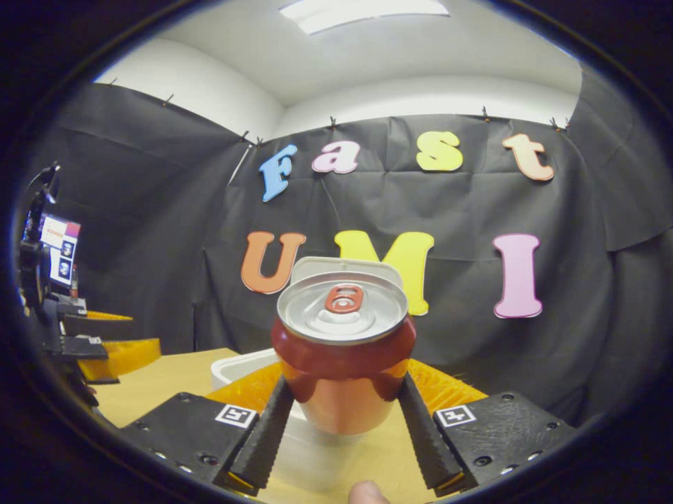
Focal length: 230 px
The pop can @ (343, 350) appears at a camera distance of 0.075 meters.
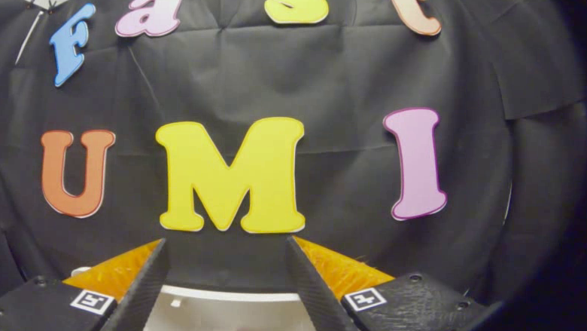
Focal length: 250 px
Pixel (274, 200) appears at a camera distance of 0.543 meters.
